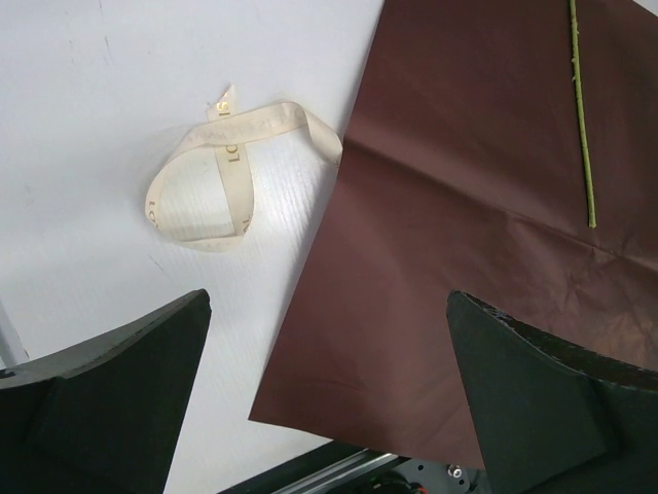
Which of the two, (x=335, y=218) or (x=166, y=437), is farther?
(x=335, y=218)

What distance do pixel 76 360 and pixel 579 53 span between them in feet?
1.726

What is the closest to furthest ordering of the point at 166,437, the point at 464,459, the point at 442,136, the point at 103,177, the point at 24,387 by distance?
1. the point at 24,387
2. the point at 166,437
3. the point at 103,177
4. the point at 442,136
5. the point at 464,459

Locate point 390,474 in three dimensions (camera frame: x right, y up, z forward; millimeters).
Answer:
(60, -228, 414)

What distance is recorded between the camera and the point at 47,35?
288 millimetres

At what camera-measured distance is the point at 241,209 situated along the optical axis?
338 millimetres

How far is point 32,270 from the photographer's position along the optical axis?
29.8 centimetres

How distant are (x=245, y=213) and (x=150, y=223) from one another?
75 millimetres

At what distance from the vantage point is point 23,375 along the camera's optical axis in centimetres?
7.3

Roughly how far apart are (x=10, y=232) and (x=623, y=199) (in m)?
0.606

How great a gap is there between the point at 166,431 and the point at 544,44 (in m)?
0.482

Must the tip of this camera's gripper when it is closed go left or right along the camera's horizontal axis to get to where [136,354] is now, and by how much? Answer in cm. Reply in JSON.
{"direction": "left", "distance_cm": 4.4}

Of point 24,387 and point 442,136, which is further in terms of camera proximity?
point 442,136

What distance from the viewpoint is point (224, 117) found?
1.078 feet

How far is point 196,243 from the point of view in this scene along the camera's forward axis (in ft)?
1.076

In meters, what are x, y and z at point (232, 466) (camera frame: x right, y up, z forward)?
(-0.089, -0.191, 0.359)

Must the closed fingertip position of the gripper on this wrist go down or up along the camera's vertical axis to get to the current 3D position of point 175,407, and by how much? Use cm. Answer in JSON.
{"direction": "down", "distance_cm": 2.8}

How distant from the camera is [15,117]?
0.287m

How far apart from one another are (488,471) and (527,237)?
36.9cm

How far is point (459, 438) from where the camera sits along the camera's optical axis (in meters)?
0.427

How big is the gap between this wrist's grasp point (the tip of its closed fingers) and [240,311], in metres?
0.216

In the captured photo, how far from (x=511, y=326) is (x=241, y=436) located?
0.319 meters

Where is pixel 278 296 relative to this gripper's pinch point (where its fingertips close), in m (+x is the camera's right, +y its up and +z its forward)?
(-0.046, -0.021, 0.208)

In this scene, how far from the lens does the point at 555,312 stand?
0.452 metres

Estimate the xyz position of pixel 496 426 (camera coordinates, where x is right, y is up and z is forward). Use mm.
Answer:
(44, -46, 106)

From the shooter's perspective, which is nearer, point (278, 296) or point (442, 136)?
point (278, 296)

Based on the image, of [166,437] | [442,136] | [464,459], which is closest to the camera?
[166,437]
